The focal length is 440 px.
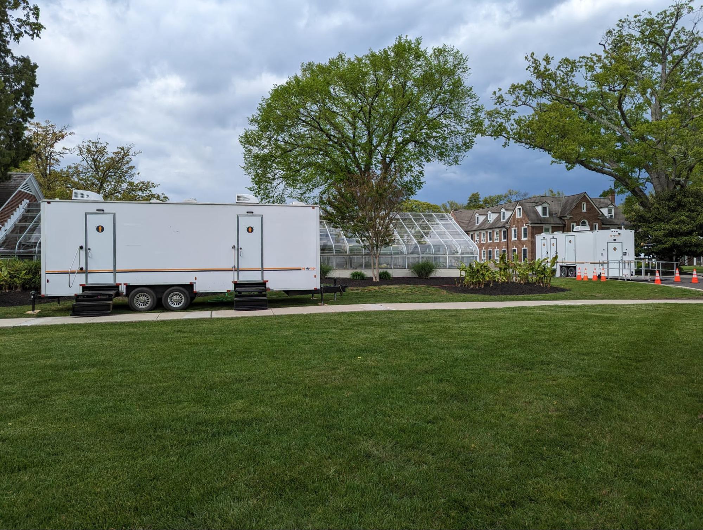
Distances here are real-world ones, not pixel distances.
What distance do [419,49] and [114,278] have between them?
25008 mm

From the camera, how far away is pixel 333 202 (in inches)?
925

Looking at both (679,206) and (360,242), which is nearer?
(360,242)

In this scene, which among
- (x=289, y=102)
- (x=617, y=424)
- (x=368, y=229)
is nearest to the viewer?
(x=617, y=424)

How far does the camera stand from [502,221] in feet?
194

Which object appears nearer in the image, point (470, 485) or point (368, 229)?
point (470, 485)

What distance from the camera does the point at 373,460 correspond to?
3455 millimetres

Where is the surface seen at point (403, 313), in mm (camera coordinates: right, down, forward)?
(1392, 1294, 11859)

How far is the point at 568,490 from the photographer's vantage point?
9.95ft

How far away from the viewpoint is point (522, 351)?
706cm

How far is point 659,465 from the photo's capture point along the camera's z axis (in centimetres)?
339

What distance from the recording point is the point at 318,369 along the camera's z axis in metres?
6.11

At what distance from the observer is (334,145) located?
3044 cm

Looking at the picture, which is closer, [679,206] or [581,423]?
[581,423]

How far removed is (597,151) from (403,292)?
24.7 meters

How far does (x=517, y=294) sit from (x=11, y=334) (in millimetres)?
15768

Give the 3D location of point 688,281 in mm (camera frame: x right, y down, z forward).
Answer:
(19307, 917, 25406)

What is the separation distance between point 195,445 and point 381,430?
1.61 metres

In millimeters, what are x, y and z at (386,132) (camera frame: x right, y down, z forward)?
(2418, -9080, 30484)

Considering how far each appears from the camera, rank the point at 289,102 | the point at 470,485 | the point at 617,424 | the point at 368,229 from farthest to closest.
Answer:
the point at 289,102
the point at 368,229
the point at 617,424
the point at 470,485

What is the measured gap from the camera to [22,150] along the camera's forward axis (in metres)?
22.8

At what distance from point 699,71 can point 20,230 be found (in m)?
48.5

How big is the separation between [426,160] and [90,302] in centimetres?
2484
